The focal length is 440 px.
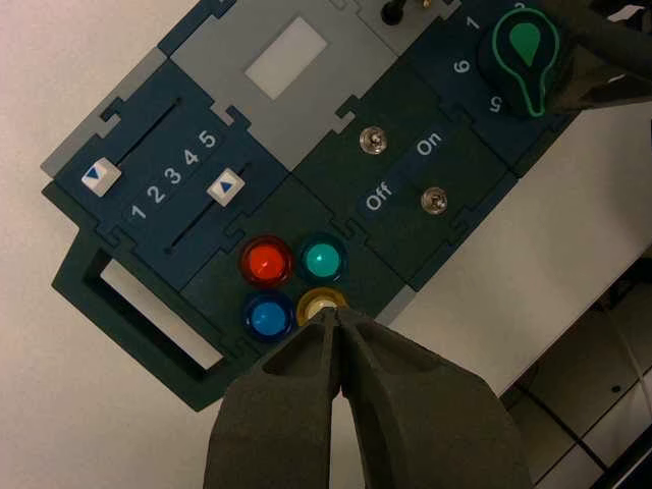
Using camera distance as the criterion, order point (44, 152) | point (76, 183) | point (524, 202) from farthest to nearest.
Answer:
point (524, 202), point (44, 152), point (76, 183)

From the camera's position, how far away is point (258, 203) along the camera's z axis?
268mm

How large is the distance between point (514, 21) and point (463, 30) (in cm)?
3.1

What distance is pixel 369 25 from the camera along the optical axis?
10.79 inches

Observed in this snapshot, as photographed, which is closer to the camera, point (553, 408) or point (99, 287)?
point (99, 287)

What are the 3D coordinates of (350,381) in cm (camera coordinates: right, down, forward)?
(0.7, 3.7, 12.0)

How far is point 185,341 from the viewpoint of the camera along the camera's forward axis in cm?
34.9

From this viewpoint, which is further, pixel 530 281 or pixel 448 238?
pixel 530 281

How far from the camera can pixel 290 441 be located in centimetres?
7.0

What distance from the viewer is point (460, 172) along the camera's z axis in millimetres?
284

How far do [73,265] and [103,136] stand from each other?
79 mm

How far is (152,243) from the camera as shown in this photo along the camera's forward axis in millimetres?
260

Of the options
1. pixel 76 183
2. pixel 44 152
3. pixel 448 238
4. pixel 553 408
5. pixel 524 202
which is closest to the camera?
pixel 76 183

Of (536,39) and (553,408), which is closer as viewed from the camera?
(536,39)

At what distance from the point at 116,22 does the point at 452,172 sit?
0.28 m

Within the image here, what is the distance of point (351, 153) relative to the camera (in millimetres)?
275

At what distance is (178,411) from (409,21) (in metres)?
0.33

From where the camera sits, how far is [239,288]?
0.27 metres

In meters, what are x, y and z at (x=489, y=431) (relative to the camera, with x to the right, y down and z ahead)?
(0.026, 0.030, 0.072)

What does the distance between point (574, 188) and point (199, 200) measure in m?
0.32

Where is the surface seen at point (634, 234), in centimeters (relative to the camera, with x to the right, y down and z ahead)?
(27.0, -0.8, 39.5)

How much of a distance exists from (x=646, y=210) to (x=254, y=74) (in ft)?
1.17

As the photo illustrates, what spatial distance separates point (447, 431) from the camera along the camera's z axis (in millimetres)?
71
